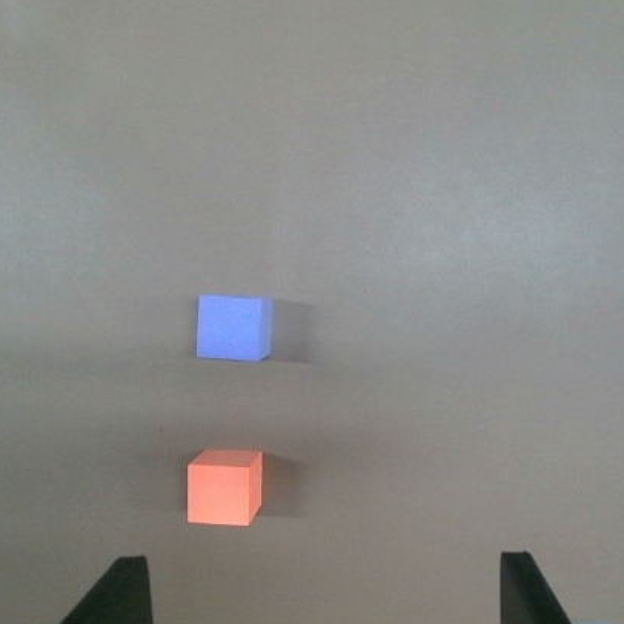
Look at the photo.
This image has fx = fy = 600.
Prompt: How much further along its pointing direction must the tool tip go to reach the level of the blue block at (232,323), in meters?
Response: 0.410 m

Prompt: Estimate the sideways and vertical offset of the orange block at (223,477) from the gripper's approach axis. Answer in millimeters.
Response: left: 125 mm / down: 116 mm

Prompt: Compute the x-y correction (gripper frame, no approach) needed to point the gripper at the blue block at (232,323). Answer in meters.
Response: left: 0.111 m / up: 0.036 m

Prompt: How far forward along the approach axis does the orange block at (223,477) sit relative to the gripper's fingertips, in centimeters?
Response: 41.3 cm

